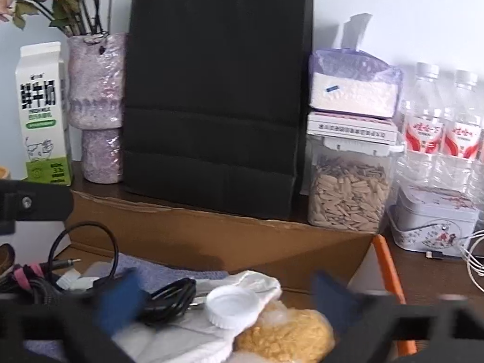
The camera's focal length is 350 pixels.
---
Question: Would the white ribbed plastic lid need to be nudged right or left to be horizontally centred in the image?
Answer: left

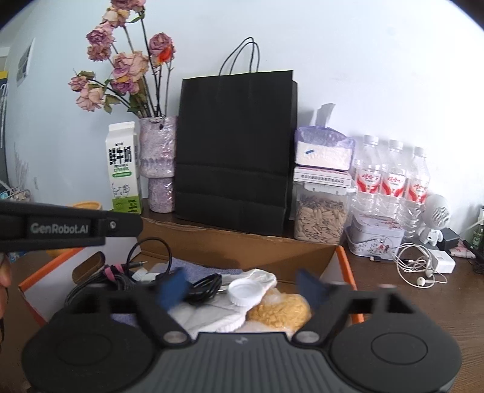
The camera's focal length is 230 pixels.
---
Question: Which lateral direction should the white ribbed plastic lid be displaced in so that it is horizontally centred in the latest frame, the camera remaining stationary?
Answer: left

